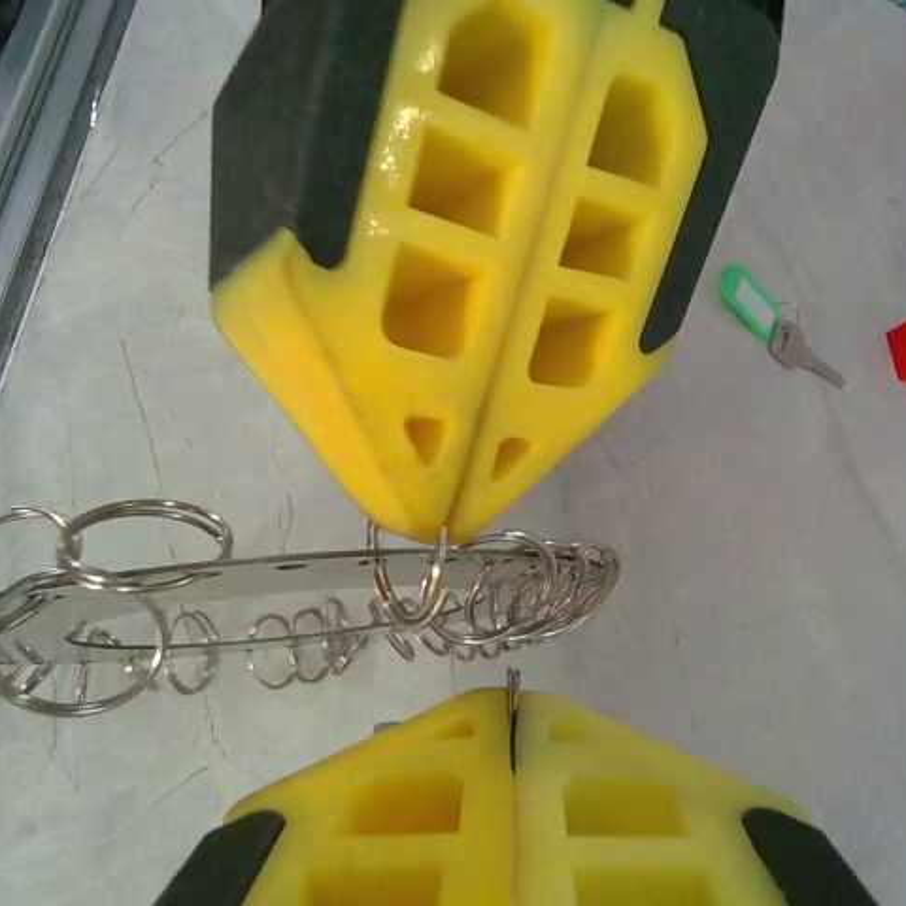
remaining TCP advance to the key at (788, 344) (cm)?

31 cm

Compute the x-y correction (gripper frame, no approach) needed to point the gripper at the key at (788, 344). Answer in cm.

right: 15 cm and down: 5 cm

